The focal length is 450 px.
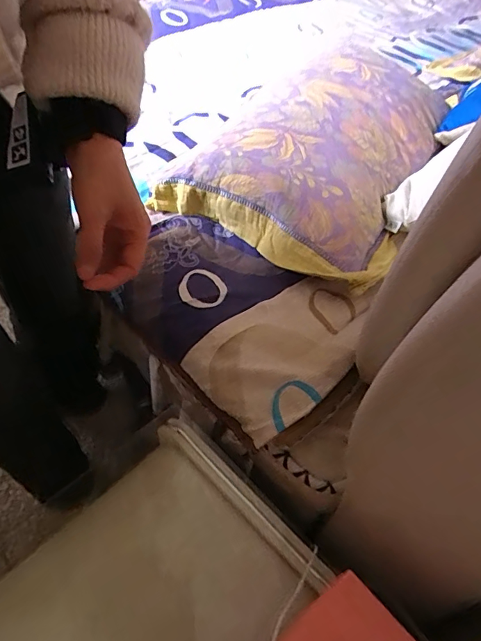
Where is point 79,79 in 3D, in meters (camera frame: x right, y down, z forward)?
(-0.115, -0.172, 0.323)

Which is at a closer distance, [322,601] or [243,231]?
[322,601]

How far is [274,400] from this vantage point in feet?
1.91

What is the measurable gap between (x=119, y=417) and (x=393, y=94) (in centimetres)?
91.3

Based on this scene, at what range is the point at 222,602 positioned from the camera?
0.52m

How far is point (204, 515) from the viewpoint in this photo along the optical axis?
56.9cm

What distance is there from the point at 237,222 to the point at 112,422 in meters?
0.58

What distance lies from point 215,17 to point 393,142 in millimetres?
791

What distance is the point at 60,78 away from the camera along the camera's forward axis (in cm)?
32.2

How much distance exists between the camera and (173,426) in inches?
24.24

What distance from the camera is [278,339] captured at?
24.82 inches

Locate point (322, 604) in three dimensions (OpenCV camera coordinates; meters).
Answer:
(0.077, 0.267, 0.425)

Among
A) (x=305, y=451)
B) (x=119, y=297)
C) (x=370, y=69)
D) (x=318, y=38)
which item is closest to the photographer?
(x=305, y=451)

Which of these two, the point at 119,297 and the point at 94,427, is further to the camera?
the point at 94,427

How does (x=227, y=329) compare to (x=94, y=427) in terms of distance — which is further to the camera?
(x=94, y=427)

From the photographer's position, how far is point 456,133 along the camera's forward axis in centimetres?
89.1

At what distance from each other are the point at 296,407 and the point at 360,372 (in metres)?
0.10

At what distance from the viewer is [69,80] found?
12.71 inches

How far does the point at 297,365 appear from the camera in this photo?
601 mm

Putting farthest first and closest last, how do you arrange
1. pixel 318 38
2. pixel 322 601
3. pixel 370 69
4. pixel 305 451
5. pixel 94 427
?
1. pixel 318 38
2. pixel 94 427
3. pixel 370 69
4. pixel 305 451
5. pixel 322 601

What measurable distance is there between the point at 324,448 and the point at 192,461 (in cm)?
18.1

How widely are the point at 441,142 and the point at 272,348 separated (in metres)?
0.61

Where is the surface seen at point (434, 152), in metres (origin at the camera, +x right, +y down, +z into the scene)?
(0.391, -0.338, 0.910)
